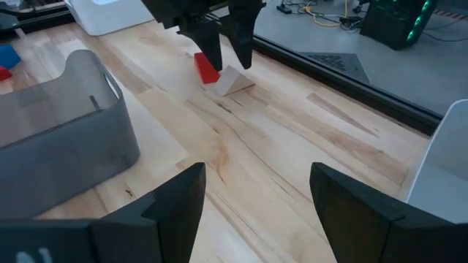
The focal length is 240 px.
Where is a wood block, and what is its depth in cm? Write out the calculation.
Pixel: (232, 81)
Edge pixels: (225, 95), (241, 73)
Apparent size = sqrt((241 - 225)^2 + (95 - 73)^2) = 27 px
Real size: about 3.9 cm
Depth = focal length * real size / apparent size = 240 * 3.9 / 27 = 34.7 cm
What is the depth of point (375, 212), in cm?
6.3
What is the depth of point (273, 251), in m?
0.20
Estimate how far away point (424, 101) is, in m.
1.67
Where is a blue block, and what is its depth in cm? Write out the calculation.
Pixel: (10, 59)
Edge pixels: (10, 45), (10, 69)
Apparent size = 69 - 45 = 24 px
Real size: about 4.0 cm
Depth = focal length * real size / apparent size = 240 * 4.0 / 24 = 40.0 cm
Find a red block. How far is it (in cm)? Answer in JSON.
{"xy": [208, 74], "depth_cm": 37.5}
